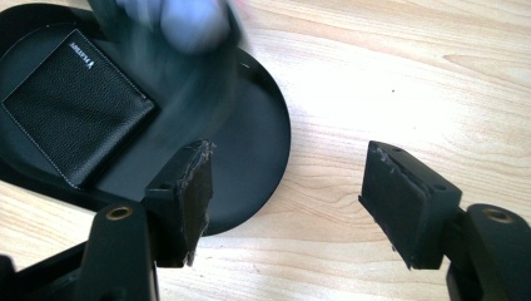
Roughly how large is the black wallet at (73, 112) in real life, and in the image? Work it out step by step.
Actual size ≈ 9.2 cm
Endpoints: (39, 147), (117, 69)
Size in the image = √((117 − 39)² + (147 − 69)²) = 110 px
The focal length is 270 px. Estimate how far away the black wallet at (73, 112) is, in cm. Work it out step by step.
Distance = focal length × actual size / size in the image = 270 × 9.2 / 110 = 22.6 cm
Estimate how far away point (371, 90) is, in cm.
23.0
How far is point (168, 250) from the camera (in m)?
0.07
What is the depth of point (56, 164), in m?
0.22
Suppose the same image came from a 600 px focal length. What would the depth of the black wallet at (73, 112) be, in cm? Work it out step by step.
Distance = focal length × actual size / size in the image = 600 × 9.2 / 110 = 50.2 cm
